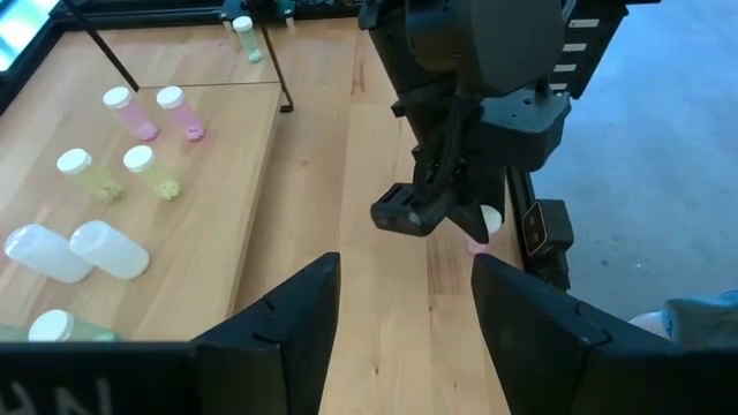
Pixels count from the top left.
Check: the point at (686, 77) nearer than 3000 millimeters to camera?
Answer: Yes
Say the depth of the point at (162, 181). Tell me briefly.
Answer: Maybe 380 millimeters.
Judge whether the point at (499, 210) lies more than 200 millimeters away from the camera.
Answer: Yes
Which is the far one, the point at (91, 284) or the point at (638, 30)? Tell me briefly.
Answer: The point at (638, 30), I'd say.
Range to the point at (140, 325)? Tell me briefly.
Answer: Close to 327 millimeters.
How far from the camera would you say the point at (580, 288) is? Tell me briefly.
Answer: I'd say 1183 millimeters.
